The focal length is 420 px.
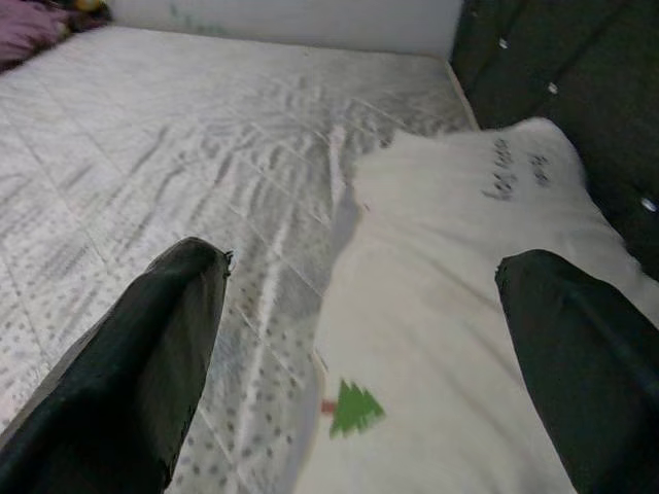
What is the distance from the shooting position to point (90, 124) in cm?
81.8

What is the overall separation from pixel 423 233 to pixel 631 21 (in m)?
0.354

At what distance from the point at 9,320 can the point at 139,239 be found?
0.573 ft

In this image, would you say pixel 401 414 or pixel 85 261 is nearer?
pixel 401 414

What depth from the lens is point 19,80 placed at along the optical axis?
943 mm

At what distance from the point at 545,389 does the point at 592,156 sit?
526 mm

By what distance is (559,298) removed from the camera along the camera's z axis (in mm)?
78

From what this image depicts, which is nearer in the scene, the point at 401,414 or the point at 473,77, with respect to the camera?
the point at 401,414

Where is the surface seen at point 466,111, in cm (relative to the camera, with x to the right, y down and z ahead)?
(31.6, -30.6, 96.9)

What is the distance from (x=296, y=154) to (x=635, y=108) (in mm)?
518

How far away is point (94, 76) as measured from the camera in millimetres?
988

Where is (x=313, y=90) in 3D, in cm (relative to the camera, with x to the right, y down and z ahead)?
(-4.2, -37.3, 101.4)

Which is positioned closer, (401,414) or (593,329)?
(593,329)

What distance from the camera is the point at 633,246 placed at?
43.1 centimetres

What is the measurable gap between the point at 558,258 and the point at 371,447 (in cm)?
23.4

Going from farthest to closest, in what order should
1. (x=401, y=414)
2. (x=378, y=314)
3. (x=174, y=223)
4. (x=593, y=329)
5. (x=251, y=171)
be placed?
(x=251, y=171) → (x=174, y=223) → (x=378, y=314) → (x=401, y=414) → (x=593, y=329)

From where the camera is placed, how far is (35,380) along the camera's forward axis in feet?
1.376

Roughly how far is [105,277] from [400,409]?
0.418 metres

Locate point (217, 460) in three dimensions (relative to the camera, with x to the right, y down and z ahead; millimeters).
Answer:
(-103, 197, 378)

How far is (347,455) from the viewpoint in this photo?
0.941 ft

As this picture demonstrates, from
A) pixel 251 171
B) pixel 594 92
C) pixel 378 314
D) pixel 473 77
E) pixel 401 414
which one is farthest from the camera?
pixel 473 77

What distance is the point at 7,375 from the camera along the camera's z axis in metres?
0.423

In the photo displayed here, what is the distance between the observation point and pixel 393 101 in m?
0.993
